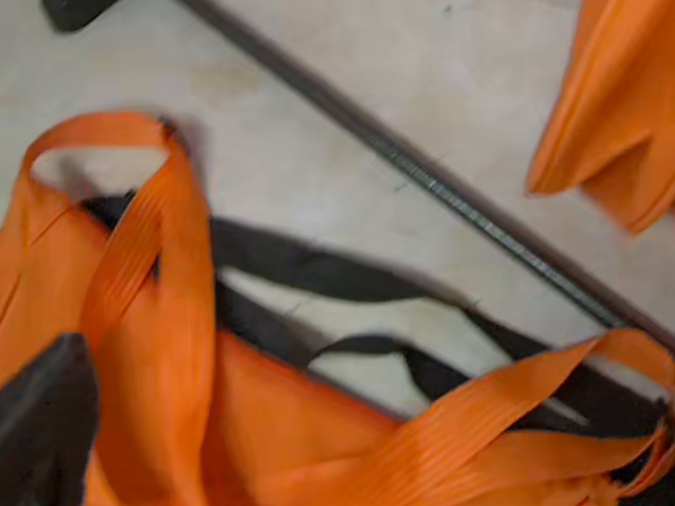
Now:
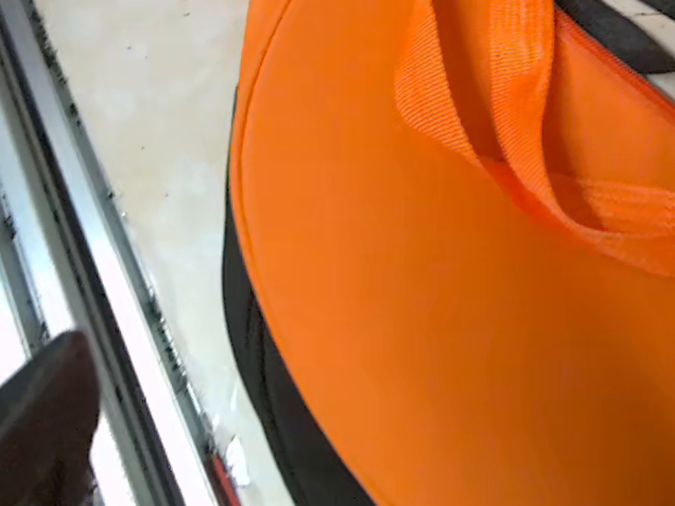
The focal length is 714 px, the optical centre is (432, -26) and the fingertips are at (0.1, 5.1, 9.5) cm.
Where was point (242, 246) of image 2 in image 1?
out of view
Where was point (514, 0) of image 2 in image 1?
[178, 337]
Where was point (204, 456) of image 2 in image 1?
out of view
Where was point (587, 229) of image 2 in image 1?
out of view
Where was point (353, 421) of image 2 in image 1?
out of view
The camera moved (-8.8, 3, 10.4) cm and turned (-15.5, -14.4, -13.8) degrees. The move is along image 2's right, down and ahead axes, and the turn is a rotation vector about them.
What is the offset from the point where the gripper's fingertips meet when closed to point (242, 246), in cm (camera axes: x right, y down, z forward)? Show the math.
Same point in image 1: out of view, so can't triangulate
Depth by eye ≈ 24.5 cm
Right of the camera ≈ -6.5 cm
Down from the camera ≈ 8.7 cm
Offset = (right, down, depth) - fingertips = (-6.5, 8.7, 24.5) - (0.1, 5.1, 9.5) = (-6.6, 3.6, 15.0) cm
Would the fingertips close on that exact spot? no
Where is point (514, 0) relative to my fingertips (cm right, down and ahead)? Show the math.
Same point in image 1: (178, 337)
Lens distortion: small
With the camera's turn undone = (178, 337) rotated by (15.5, 14.4, 13.8) degrees = (333, 66)
Disparity in x = 333 - 514 = -181 px
Pixels from centre = 333 - 432 = -99 px
Depth = (focal length * move right - pixels from centre * move ahead) / disparity = (714 * (-8.8) - (-99) * 10.4) / (-181) = (-6283.2 - (-1029.6)) / (-181) = -5253.6 / (-181) = 29.0 cm
Right of the camera = (x - centre x) * depth / focal length = (514 - 432) * 29.0 / 714 = 3.3 cm
Down from the camera = (y - centre y) * depth / focal length = (0 - (-26)) * 29.0 / 714 = 1.1 cm
Offset = (right, down, depth) - fingertips = (3.3, 1.1, 29.0) - (0.1, 5.1, 9.5) = (3.2, -4.0, 19.5) cm
Would the fingertips close on that exact spot? no
